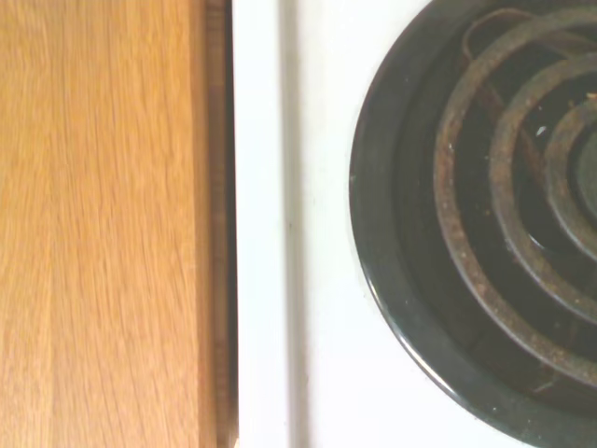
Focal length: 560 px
Measured from the camera, point [138, 203] is 276 mm away.
The z-distance from the camera to point [3, 133] is 279 mm.
The estimated depth of point [6, 291] from the camera is 277 mm.
The distance from the camera to point [7, 287] is 277 mm.
